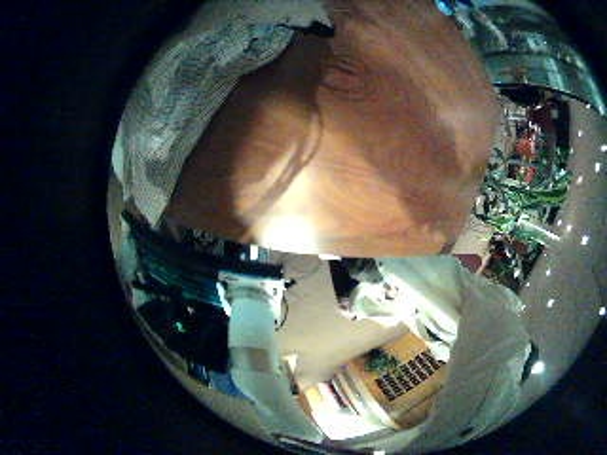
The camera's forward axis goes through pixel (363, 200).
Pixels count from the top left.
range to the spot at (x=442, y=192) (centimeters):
28.0
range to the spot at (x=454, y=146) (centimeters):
25.4
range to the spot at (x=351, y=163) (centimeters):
17.2
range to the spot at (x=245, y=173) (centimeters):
12.1
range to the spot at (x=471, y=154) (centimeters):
29.6
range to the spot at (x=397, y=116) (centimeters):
17.7
